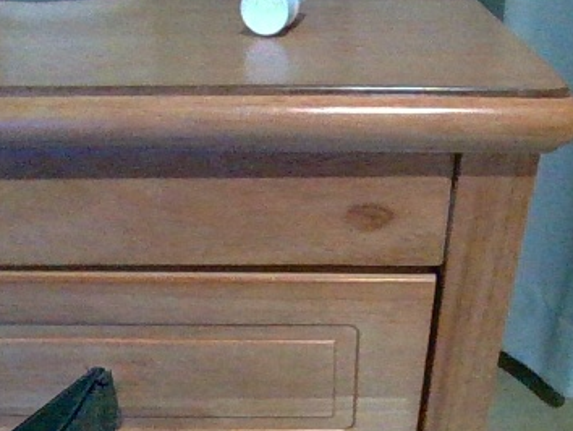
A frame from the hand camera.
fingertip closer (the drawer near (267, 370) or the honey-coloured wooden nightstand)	The honey-coloured wooden nightstand
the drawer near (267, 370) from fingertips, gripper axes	1.5 inches to the left, 6.9 inches down and 8.2 inches forward
